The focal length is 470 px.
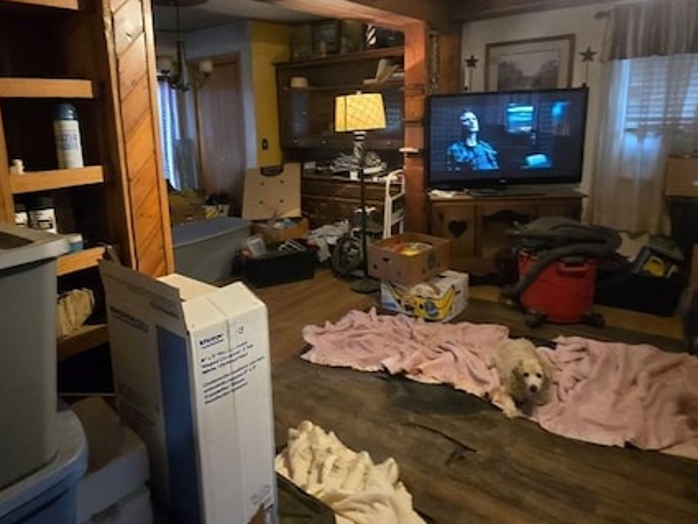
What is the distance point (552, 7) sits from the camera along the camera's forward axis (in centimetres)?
320

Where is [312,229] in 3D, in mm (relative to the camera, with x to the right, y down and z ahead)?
(-357, -329, 4502)

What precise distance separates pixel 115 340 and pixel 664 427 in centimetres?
200

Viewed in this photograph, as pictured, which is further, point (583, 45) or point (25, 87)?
point (583, 45)

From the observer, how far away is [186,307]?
3.15ft

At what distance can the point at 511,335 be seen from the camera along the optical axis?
8.99 feet

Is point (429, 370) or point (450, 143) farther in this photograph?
point (450, 143)

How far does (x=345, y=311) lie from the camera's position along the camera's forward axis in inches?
120

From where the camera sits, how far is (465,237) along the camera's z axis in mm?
3398

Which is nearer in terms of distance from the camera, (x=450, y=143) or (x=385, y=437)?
(x=385, y=437)

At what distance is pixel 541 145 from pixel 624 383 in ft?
5.50

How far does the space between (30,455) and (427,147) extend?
307 centimetres

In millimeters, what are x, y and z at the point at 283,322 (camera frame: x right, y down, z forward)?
(-405, 358, 2884)

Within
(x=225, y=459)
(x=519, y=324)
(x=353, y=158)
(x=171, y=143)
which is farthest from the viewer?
(x=171, y=143)

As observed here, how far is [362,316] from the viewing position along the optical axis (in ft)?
9.38

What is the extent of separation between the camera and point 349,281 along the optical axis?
353 centimetres

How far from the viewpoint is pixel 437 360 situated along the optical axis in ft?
7.83

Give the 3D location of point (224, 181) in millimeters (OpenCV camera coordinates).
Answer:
(-1333, -863, 4860)

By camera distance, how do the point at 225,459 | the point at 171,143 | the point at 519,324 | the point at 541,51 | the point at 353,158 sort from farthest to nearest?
the point at 171,143 → the point at 353,158 → the point at 541,51 → the point at 519,324 → the point at 225,459

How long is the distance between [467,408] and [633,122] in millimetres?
2383

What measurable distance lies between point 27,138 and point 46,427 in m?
0.92

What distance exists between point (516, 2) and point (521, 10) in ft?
0.58

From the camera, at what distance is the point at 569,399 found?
2128mm
